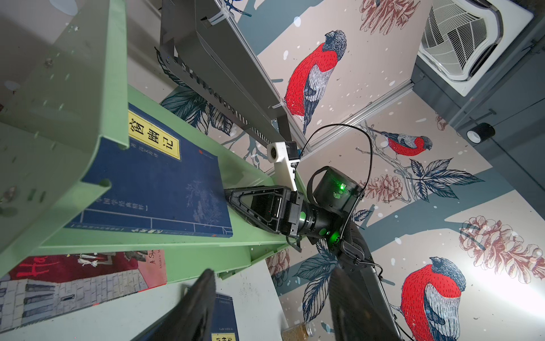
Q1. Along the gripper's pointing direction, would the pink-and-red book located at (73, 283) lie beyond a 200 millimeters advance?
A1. no

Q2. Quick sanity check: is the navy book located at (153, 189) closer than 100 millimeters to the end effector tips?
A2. no

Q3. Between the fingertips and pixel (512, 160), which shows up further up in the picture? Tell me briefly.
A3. Pixel (512, 160) is further up in the picture.

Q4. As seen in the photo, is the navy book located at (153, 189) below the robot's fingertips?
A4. No.

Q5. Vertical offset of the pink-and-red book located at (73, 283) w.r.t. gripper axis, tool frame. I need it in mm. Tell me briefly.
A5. A correction of 122 millimeters down.

